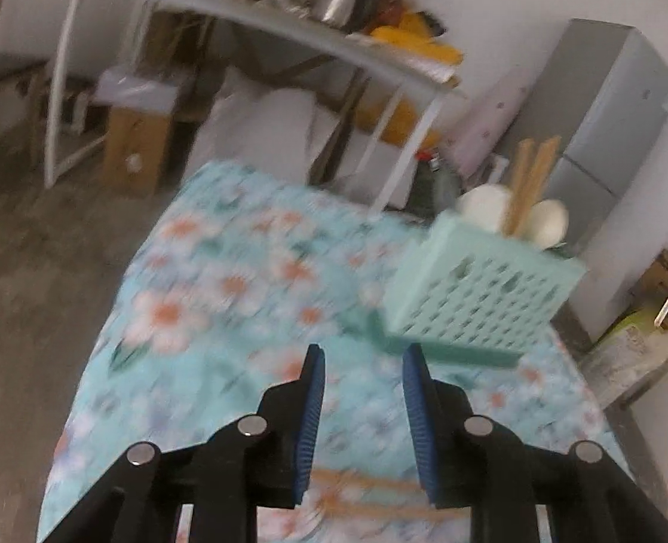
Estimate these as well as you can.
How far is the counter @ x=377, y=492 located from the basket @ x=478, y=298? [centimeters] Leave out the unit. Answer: 18.8
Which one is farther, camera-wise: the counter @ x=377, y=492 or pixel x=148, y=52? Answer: pixel x=148, y=52
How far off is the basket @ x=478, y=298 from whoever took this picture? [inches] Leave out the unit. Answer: 12.1
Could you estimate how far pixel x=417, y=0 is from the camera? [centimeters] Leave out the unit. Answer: 160.7
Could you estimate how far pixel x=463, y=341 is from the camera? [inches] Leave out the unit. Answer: 13.3
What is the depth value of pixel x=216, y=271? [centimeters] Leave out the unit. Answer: 30.9
